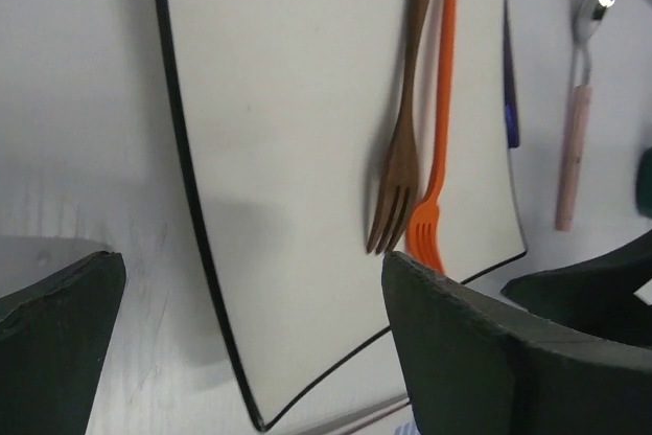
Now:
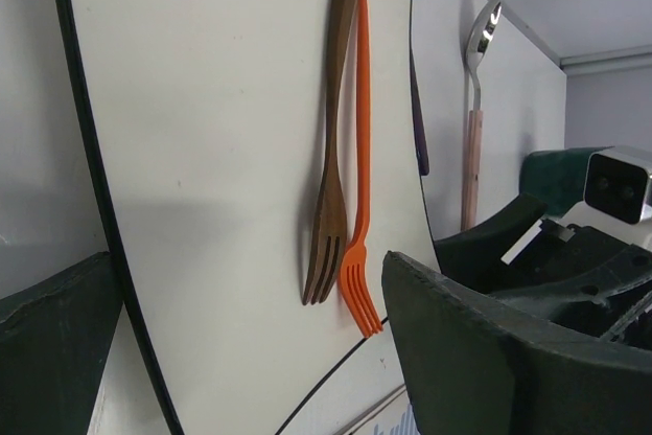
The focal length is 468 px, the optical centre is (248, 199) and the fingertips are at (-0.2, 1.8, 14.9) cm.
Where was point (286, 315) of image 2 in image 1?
[348, 264]
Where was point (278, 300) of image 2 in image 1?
[340, 247]
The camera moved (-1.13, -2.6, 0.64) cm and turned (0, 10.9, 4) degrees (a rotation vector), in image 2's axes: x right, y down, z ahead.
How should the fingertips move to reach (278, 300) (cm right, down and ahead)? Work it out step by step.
Match in image 1: (340, 247)
Lens distortion: small
With the camera's turn undone = (340, 247) rotated by (0, -10.9, -4) degrees = (253, 243)
Disparity in y = 243 - 300 = -57 px
Pixels from centre = 243 - 199 = 44 px
Depth = (focal length * move down - pixels from centre * move ahead) / disparity = (468 * (-2.6) - 44 * 0.64) / (-57) = (-1216.8 - 28.16) / (-57) = -1244.96 / (-57) = 21.8 cm
Right of the camera = (x - centre x) * depth / focal length = (278 - 248) * 21.8 / 468 = 1.4 cm
Down from the camera = (y - centre y) * depth / focal length = (300 - 199) * 21.8 / 468 = 4.7 cm
Offset = (right, down, depth) - fingertips = (1.4, 4.7, 21.8) - (-0.2, 1.8, 14.9) = (1.6, 2.9, 6.9) cm
Between the fingers? no
